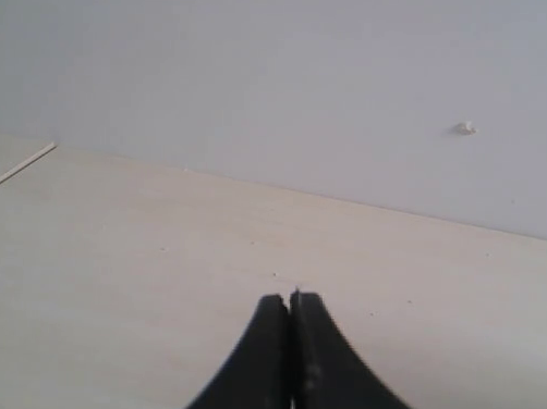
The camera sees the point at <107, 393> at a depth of 15 inches.
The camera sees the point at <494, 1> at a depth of 21 inches.
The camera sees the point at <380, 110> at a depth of 25 inches.
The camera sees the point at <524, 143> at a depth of 24 inches.
